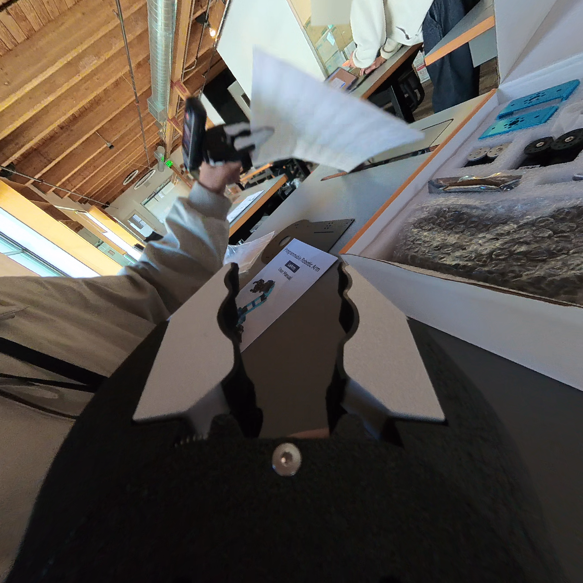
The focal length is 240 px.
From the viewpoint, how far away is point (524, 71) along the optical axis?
0.275 m

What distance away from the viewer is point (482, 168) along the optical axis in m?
0.239

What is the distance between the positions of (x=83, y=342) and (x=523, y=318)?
0.472 metres

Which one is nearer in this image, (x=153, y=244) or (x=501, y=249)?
(x=501, y=249)

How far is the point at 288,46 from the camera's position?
462.0cm

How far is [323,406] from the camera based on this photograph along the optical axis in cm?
25.6

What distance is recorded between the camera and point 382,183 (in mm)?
506

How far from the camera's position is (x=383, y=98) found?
67.28 inches

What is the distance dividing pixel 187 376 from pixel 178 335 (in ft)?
0.064

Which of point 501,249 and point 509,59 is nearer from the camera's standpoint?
point 501,249

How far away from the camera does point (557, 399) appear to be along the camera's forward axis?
0.514 feet

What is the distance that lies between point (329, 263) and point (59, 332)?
16.06 inches

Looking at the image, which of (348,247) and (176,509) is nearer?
(176,509)

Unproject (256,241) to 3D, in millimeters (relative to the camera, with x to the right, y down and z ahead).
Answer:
(-112, -160, 788)

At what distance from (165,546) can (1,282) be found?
0.493 meters

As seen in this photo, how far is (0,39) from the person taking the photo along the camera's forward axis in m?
2.820

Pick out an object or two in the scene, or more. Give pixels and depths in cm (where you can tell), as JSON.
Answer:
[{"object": "clear plastic bag", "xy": [249, 249]}, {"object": "grey table", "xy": [340, 195], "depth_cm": 61.3}, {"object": "white hoodie", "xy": [385, 28], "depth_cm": 134.7}, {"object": "sheet", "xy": [322, 126], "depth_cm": 47.3}, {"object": "foil bag", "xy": [473, 184], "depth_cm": 22.5}, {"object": "open white box", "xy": [441, 312], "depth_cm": 20.2}]

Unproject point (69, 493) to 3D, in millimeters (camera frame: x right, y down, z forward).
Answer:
(-44, 40, 48)
